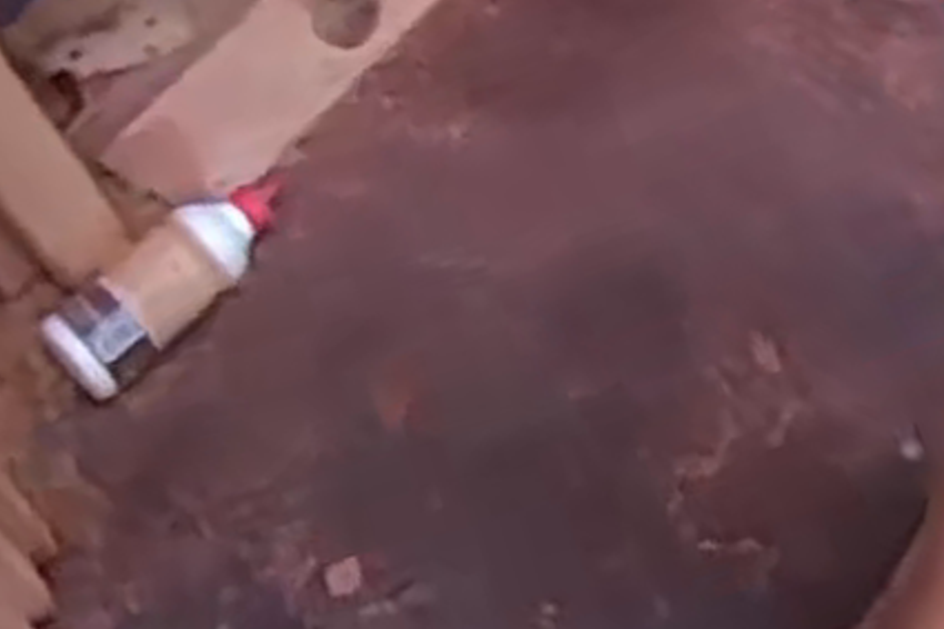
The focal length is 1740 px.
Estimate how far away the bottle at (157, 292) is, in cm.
128.1
